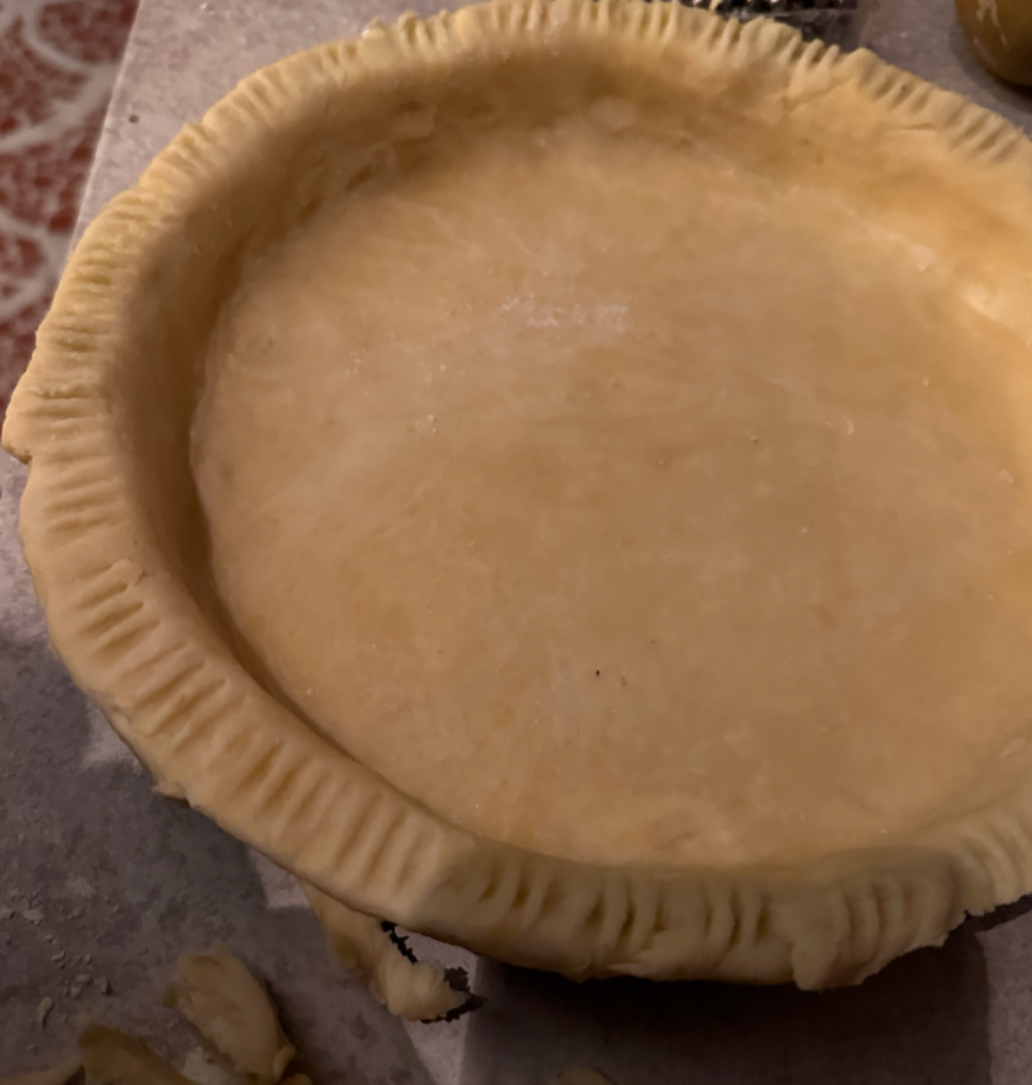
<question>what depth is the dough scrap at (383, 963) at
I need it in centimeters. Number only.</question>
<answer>35.5</answer>
